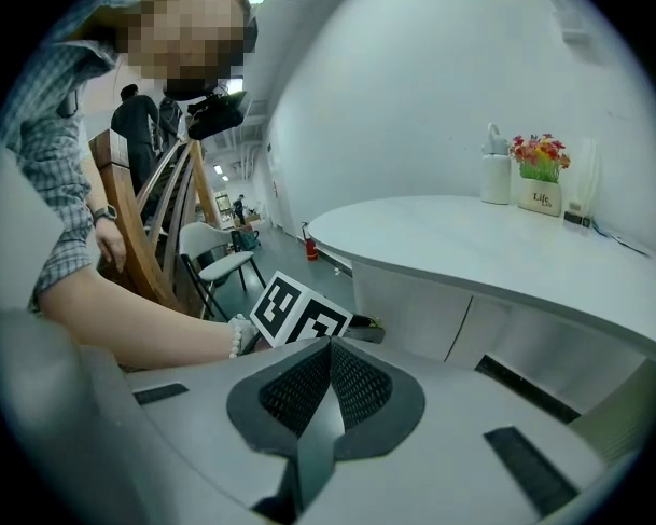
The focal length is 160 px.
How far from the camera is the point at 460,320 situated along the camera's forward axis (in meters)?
0.207

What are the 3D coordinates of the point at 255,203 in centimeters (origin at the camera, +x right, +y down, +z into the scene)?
(-207.9, -169.3, 432.5)

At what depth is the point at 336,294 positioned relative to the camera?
4.464 ft

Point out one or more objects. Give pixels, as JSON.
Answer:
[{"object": "flower pot", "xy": [541, 179]}, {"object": "forearm", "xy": [150, 322]}]

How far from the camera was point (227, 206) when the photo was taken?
3928 mm

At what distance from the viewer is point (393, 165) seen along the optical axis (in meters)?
0.715

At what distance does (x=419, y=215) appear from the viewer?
292mm

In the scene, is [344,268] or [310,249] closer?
[344,268]

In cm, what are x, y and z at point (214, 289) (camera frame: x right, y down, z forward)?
(-130.4, 31.6, 166.9)

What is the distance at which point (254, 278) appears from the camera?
5.881 ft

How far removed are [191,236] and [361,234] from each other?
4.773ft

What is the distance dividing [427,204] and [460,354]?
364 mm

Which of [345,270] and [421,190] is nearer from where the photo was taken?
[421,190]

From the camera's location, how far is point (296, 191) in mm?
2119

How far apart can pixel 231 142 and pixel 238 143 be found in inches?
7.77

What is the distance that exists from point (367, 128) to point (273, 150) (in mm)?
2619

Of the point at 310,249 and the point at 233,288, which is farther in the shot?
the point at 310,249

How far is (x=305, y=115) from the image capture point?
1269 millimetres
